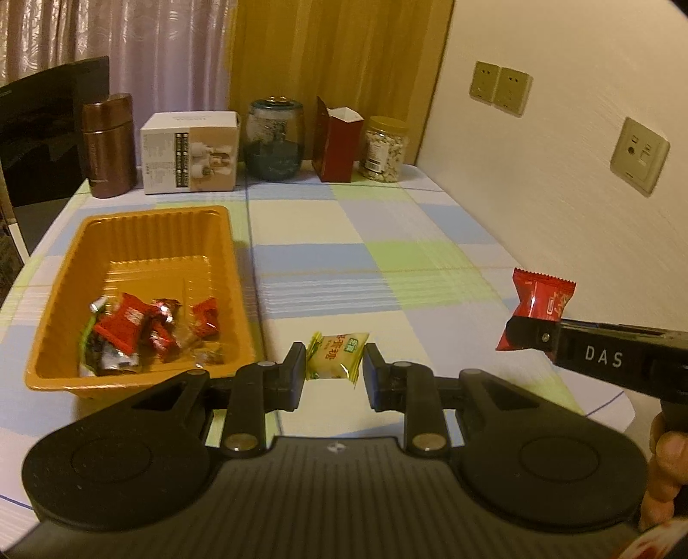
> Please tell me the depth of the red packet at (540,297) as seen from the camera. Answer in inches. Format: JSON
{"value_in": 7.4}
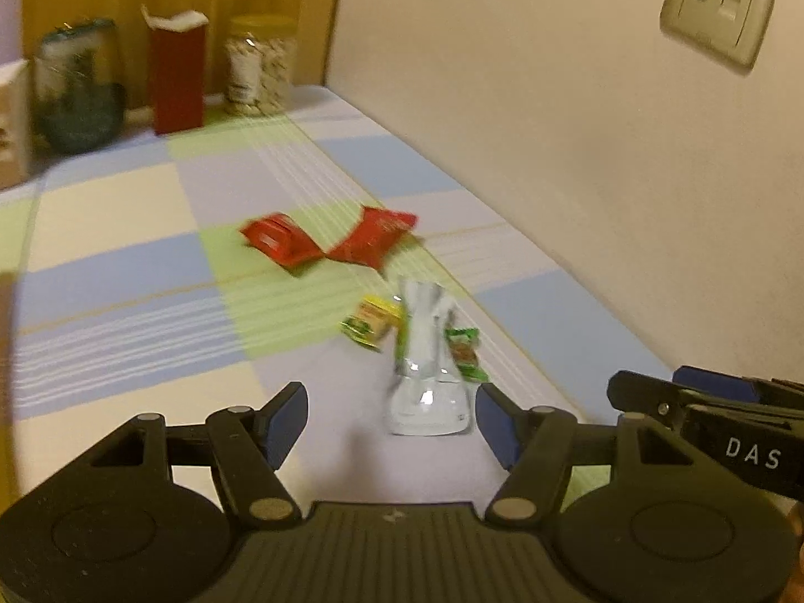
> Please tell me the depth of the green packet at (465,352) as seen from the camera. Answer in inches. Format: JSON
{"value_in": 10.3}
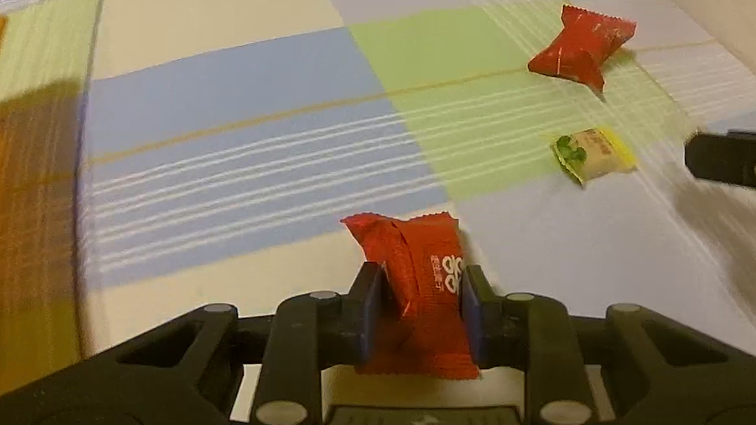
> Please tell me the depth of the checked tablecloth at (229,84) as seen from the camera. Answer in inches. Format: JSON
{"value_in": 10.0}
